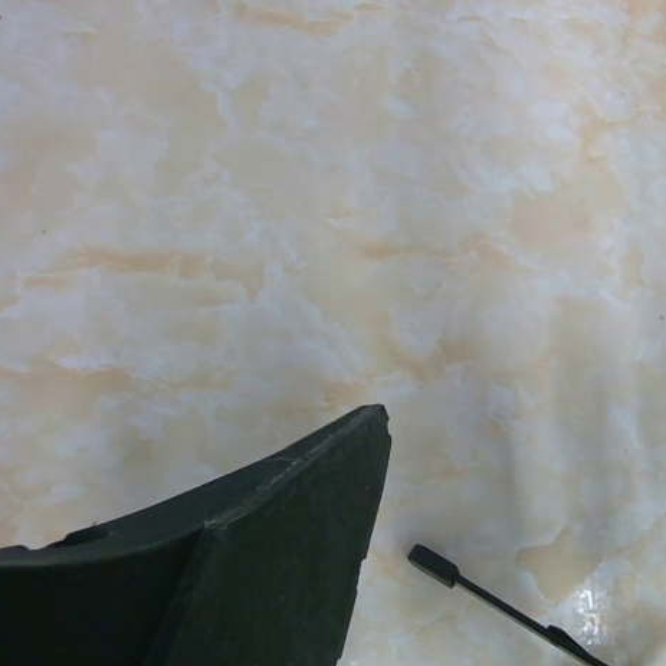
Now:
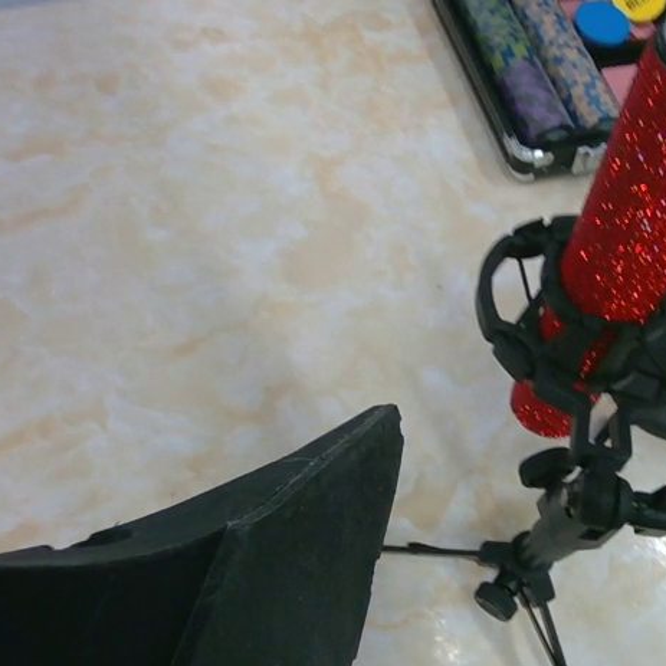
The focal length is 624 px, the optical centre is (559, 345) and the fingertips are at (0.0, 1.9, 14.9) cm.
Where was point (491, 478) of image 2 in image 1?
[638, 569]
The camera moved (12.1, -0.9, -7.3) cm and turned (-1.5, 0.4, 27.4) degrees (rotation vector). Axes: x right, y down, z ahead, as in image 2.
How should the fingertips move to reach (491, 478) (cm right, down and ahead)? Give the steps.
Same point in image 1: (638, 569)
Lens distortion: small
With the camera's turn undone = (638, 569) rotated by (1.5, -0.4, -27.4) degrees = (723, 491)
Shift in x = 723 - 491 = 232 px
Pixels from centre = 723 - 559 = 164 px
Depth = (focal length · move right - pixels from centre · move ahead) / shift = (624 · 12.1 - 164 · (-7.3)) / 232 = (7550.4 - (-1197.2)) / 232 = 8747.6 / 232 = 37.7 cm
Right of the camera = (x - centre x) · depth / focal length = (491 - 559) · 37.7 / 624 = -4.1 cm
Down from the camera = (y - centre y) · depth / focal length = (478 - 345) · 37.7 / 624 = 8.0 cm
From the fingertips = (right, down, depth) - fingertips = (-4.1, 8.0, 37.7) - (0.0, 1.9, 14.9) = (-4.1, 6.1, 22.8) cm
Between the fingers? no
